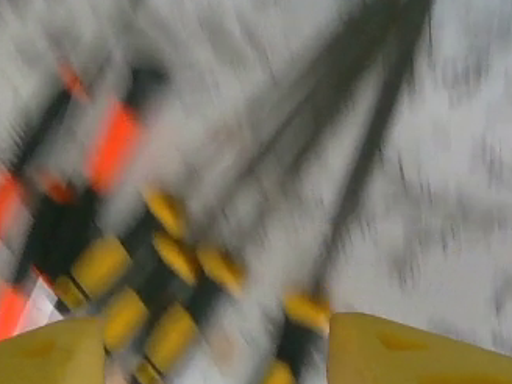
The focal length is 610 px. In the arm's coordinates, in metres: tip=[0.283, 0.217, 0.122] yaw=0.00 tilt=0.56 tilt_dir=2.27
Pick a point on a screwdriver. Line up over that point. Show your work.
Screwdriver: pixel (306, 309)
Spot straight below the gripper: (343, 216)
Error right in the image: about -0.012 m
Error up in the image: about -0.031 m
Image right, in the arm's axes = (cos(yaw), sin(yaw)) = (cos(0.00), sin(0.00)) = (1.000, 0.000)
Image up, in the arm's axes = (-sin(yaw), cos(yaw)) = (0.000, 1.000)
Move = error right * image right + error up * image up = -0.012 * (1.000, 0.000) + (-0.031) * (0.000, 1.000) = (-0.012, -0.031) m
Goal = tip + move = (0.283, 0.217) + (-0.012, -0.031) = (0.271, 0.186) m
Length of the move = sqrt((-0.012)^2 + (-0.031)^2) = 0.033 m
Already lined up (within 0.02 m)? 0.033 >= 0.02, so no
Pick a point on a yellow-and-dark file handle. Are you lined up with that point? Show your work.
Yellow-and-dark file handle: pixel (170, 339)
Spot straight below the gripper: (343, 216)
Error right in the image: about -0.057 m
Error up in the image: about -0.044 m
Image right, in the arm's axes = (cos(yaw), sin(yaw)) = (cos(0.00), sin(0.00)) = (1.000, 0.000)
Image up, in the arm's axes = (-sin(yaw), cos(yaw)) = (0.000, 1.000)
Move = error right * image right + error up * image up = -0.057 * (1.000, 0.000) + (-0.044) * (0.000, 1.000) = (-0.057, -0.044) m
Goal = tip + move = (0.283, 0.217) + (-0.057, -0.044) = (0.226, 0.173) m
Length of the move = sqrt((-0.057)^2 + (-0.044)^2) = 0.072 m
Lined up (within 0.02 m)? 0.072 >= 0.02, so no
